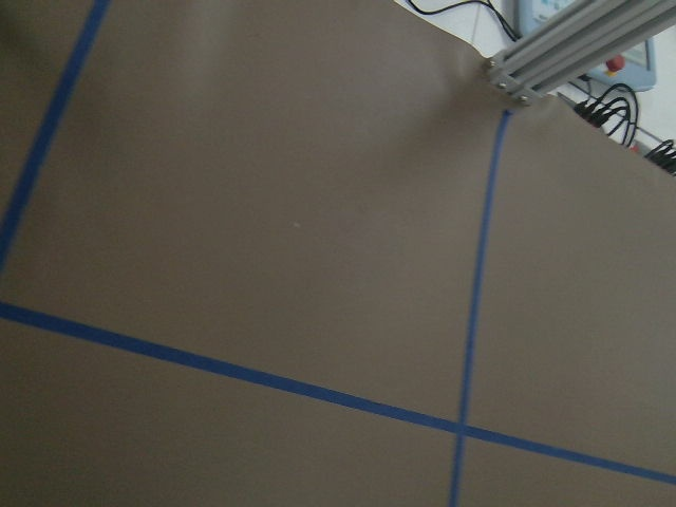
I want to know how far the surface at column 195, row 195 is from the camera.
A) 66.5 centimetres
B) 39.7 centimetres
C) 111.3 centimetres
B
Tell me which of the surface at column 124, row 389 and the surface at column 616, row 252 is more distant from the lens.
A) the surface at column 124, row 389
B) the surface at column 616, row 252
B
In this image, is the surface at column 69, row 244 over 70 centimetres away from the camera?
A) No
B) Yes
A
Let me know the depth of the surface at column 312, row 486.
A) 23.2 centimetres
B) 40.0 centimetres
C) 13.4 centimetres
B
